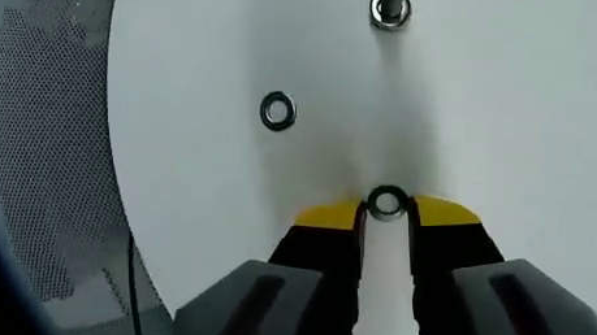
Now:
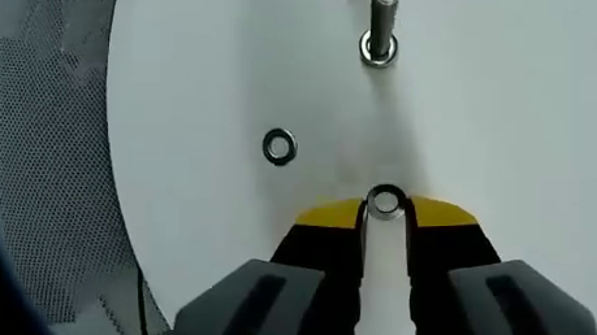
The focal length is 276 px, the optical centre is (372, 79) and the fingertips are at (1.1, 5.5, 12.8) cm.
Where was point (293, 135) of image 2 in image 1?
[292, 98]
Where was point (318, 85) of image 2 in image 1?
[323, 47]
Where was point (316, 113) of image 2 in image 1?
[319, 77]
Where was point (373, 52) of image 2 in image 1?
[384, 14]
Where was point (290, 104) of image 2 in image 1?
[293, 69]
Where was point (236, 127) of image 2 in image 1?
[235, 95]
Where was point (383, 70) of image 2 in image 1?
[393, 33]
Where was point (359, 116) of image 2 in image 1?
[365, 81]
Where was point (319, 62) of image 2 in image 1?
[326, 25]
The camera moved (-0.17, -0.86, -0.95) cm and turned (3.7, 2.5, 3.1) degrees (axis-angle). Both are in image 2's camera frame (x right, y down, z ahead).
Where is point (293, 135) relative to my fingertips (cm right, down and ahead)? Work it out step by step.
Match in image 1: (292, 98)
Lens distortion: too large to triangulate
Depth by eye ≈ 13.7 cm
Right of the camera ≈ -4.1 cm
Down from the camera ≈ 2.9 cm
Offset = (right, down, depth) − fingertips = (-4.1, 2.9, 13.7) − (1.1, 5.5, 12.8) = (-5.2, -2.6, 0.9) cm
Between the fingers? no
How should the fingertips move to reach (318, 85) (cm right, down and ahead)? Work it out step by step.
Match in image 1: (323, 47)
Lens distortion: small
Without the rotation = (323, 47) rotated by (-3.7, -2.5, -3.1) degrees = (310, 68)
Parallax in y = 68 − 85 = -17 px
Pixels from centre = 68 − 79 = -11 px
Depth = (focal length × move down − pixels from centre × move ahead) ÷ parallax = (276 × (-0.86) − (-11) × (-0.95)) ÷ (-17) = (-237.36 − 10.45) ÷ (-17) = -247.81 ÷ (-17) = 14.6 cm
Right of the camera = (x − centre x) × depth ÷ focal length = (318 − 372) × 14.6 ÷ 276 = -2.9 cm
Down from the camera = (y − centre y) × depth ÷ focal length = (85 − 79) × 14.6 ÷ 276 = 0.3 cm
Offset = (right, down, depth) − fingertips = (-2.9, 0.3, 14.6) − (1.1, 5.5, 12.8) = (-4.0, -5.2, 1.8) cm
Between the fingers? no
